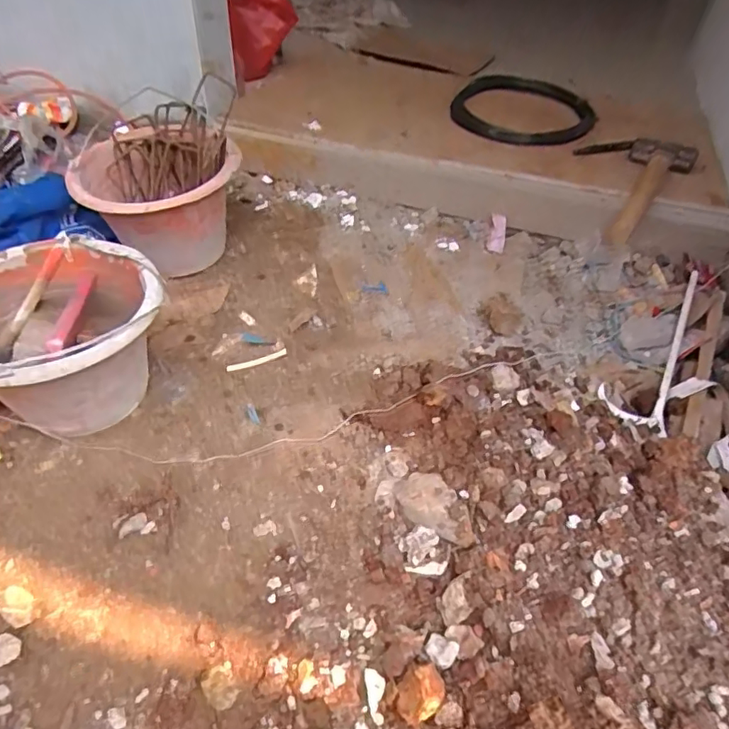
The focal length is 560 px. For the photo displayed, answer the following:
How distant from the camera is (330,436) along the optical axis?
0.707 metres

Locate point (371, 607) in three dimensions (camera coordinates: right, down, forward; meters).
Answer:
(0.007, 0.240, 0.554)

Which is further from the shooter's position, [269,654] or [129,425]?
[129,425]

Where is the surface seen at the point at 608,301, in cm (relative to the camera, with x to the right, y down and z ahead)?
(38.1, -9.9, 87.4)

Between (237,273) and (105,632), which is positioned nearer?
(105,632)

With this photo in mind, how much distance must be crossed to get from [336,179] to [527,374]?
1.749ft

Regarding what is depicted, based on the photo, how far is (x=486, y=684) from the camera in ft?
1.563

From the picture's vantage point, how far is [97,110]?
107.8 centimetres

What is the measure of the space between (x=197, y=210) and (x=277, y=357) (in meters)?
0.271

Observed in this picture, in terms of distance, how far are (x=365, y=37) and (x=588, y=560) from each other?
142.9cm

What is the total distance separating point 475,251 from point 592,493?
0.495 metres

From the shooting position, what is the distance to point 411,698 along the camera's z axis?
0.478 metres

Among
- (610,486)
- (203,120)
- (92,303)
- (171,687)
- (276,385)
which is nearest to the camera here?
(171,687)

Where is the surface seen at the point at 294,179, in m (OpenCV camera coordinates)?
(-0.136, -0.360, 1.090)

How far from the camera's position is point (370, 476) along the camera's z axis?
66.5 cm

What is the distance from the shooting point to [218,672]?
501 millimetres

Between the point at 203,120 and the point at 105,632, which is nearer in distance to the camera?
the point at 105,632

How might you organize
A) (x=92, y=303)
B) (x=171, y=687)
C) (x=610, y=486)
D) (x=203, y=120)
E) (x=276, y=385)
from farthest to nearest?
(x=203, y=120)
(x=276, y=385)
(x=92, y=303)
(x=610, y=486)
(x=171, y=687)

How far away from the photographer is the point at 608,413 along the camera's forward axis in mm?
719

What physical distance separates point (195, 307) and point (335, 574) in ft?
1.627

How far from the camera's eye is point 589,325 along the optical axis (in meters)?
0.848

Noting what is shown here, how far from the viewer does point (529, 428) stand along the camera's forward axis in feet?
2.303

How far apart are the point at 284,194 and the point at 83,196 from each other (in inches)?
15.00
